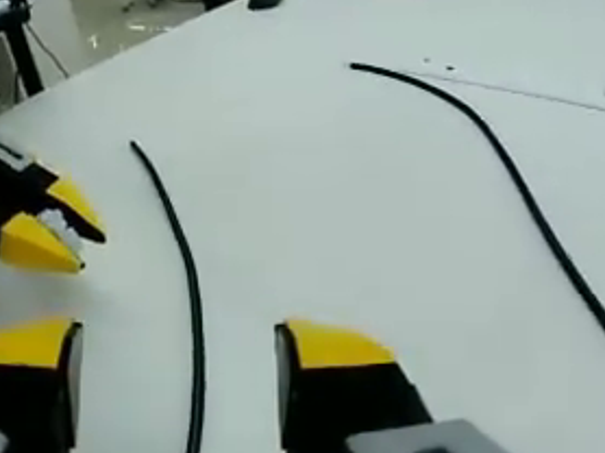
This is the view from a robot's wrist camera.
Verify: point <558, 22> has smaller depth from the camera than point <403, 181>. No
Estimate, in the real 3D scene, the distance from point <519, 151> to point <418, 414>. Give it in centimetres. 33.8
What's the depth of point <240, 1> in this frame (centimetres)? 84.7
